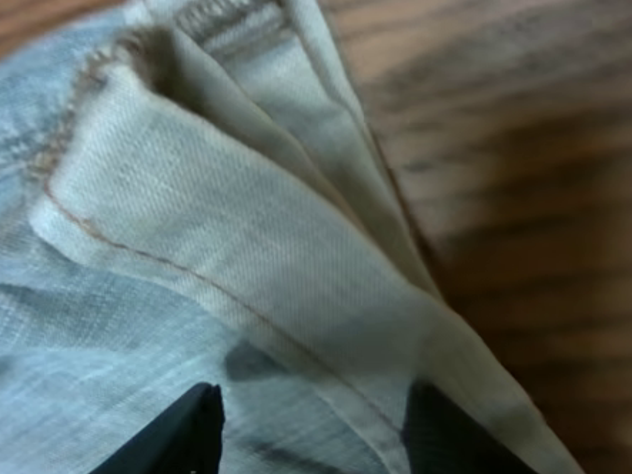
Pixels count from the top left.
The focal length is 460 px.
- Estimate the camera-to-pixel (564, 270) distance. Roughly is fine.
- 9 centimetres
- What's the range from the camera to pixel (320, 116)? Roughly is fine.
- 10 centimetres
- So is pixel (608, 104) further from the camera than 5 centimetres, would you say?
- yes
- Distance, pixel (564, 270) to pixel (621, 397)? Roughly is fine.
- 3 centimetres
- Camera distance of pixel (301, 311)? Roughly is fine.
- 9 centimetres
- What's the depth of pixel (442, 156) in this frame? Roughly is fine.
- 9 centimetres
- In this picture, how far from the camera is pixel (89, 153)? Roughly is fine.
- 9 centimetres
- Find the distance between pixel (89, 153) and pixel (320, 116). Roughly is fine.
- 5 centimetres
